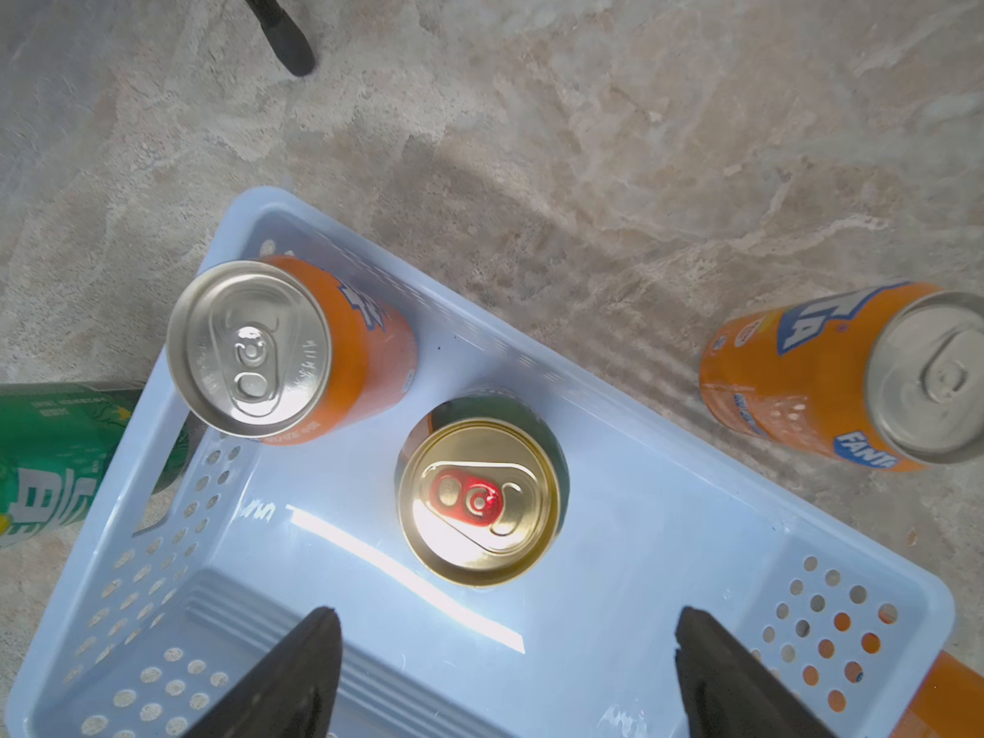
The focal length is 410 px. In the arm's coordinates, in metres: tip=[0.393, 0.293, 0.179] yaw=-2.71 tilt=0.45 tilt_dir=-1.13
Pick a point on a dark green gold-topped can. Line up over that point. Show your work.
Dark green gold-topped can: pixel (477, 502)
Going straight down, the gripper lands at: (511, 544)
Offset right in the image ≈ -0.012 m
Offset up in the image ≈ 0.014 m
Image right, in the arm's axes = (cos(yaw), sin(yaw)) = (cos(-2.71), sin(-2.71)) = (-0.908, -0.418)
Image up, in the arm's axes = (-sin(yaw), cos(yaw)) = (0.418, -0.908)
Move = offset right × image right + offset up × image up = -0.012 × (-0.908, -0.418) + 0.014 × (0.418, -0.908) = (0.017, -0.008) m
Goal = tip + move = (0.393, 0.293) + (0.017, -0.008) = (0.410, 0.285) m
Distance to move = √(0.017² + (-0.008)²) = 0.019 m
Lined up to begin with (within 0.02 m)? 0.019 < 0.02, so yes
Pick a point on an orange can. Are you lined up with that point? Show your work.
Orange can: pixel (268, 349)
Going straight down, the gripper lands at: (511, 544)
Offset right in the image ≈ -0.083 m
Offset up in the image ≈ 0.063 m
Image right, in the arm's axes = (cos(yaw), sin(yaw)) = (cos(-2.71), sin(-2.71)) = (-0.908, -0.418)
Image up, in the arm's axes = (-sin(yaw), cos(yaw)) = (0.418, -0.908)
Move = offset right × image right + offset up × image up = -0.083 × (-0.908, -0.418) + 0.063 × (0.418, -0.908) = (0.102, -0.023) m
Goal = tip + move = (0.393, 0.293) + (0.102, -0.023) = (0.495, 0.270) m
Distance to move = √(0.102² + (-0.023)²) = 0.105 m
Lined up (within 0.02 m)? 0.105 ≥ 0.02, so no
